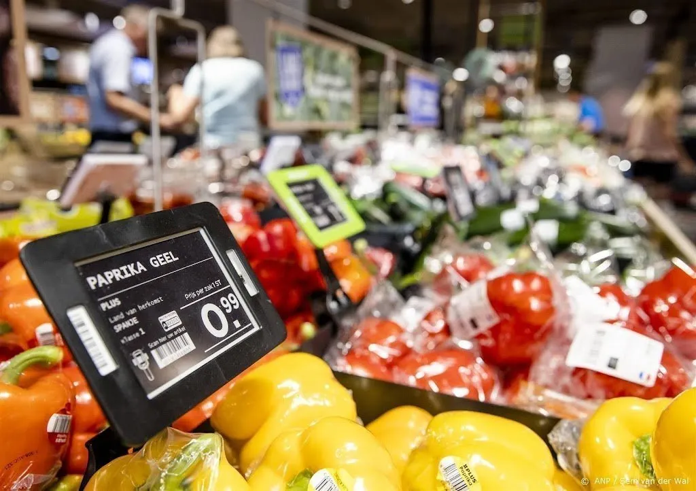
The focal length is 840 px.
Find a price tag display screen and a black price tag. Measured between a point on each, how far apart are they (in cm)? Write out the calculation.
Price tag display screen: pixel (164, 308), depth ~ 40.1 cm
Black price tag: pixel (155, 312), depth ~ 39.6 cm
Gap in the image plane ~ 0.3 cm
Depth gap = 40.1 - 39.6 = 0.5 cm
Straight-line distance = sqrt(gap in the image plane**2 + depth gap**2) = sqrt(0.3**2 + 0.5**2) = 0.6 cm
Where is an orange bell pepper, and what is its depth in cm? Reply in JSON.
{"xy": [82, 421], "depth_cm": 48.8}
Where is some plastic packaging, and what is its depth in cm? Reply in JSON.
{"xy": [172, 466], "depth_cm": 38.6}
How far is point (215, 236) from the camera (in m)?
0.450
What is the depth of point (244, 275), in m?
0.455
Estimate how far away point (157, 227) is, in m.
0.416
